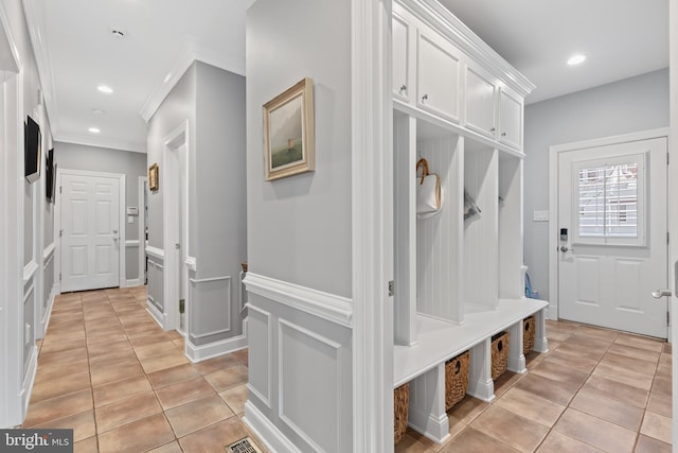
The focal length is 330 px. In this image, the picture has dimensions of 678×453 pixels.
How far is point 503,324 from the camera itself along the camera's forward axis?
91.0 inches

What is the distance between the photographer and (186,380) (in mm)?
2484

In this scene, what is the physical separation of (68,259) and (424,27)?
6472 mm

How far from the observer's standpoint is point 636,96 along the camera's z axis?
11.3 feet

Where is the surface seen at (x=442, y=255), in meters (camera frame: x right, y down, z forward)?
(0.73, 0.20, 2.31)

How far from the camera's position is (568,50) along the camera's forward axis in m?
2.93

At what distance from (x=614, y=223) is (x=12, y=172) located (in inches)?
205

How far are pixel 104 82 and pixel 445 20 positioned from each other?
360 cm

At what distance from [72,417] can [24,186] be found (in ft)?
4.95

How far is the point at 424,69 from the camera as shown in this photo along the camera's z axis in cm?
195

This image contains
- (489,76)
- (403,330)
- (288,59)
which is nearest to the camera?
(288,59)

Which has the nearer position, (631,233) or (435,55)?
(435,55)

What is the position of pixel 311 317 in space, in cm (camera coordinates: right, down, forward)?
(-12, 41, 147)

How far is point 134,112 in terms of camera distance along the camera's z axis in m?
4.53

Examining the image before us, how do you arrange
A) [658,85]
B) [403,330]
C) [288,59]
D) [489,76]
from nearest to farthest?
[288,59], [403,330], [489,76], [658,85]

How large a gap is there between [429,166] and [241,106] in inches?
73.7

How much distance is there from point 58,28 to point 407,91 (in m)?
2.86

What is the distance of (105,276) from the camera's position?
5887mm

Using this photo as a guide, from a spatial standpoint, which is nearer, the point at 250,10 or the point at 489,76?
the point at 250,10

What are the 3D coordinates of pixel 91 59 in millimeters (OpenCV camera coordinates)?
(-2354, -1582, 3096)

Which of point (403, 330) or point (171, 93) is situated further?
point (171, 93)

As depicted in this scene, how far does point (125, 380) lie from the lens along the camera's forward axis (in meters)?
2.47

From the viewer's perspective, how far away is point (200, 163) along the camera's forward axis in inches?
112
